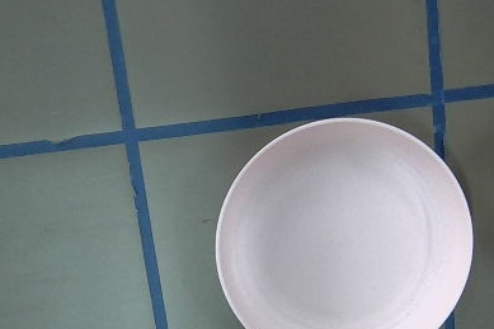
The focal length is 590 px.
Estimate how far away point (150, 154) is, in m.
0.464
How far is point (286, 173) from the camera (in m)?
0.461
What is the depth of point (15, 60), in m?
0.447
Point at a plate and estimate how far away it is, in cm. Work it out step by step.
Position in the image: (344, 243)
Edge pixels: (216, 245), (473, 245)
Size in the image = 473 - 216 = 257 px
Real size ≈ 19.8 cm
Depth = focal length · real size / size in the image = 590 · 19.8 / 257 = 45.5 cm
